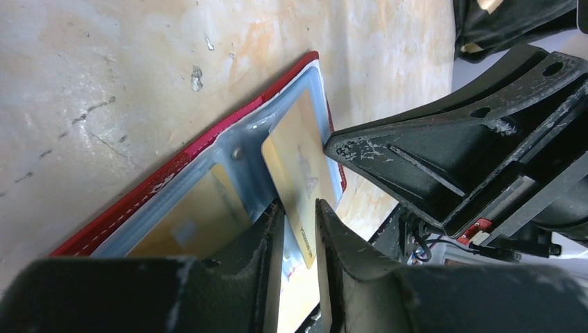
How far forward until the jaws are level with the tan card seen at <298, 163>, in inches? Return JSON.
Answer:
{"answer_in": 0.7}
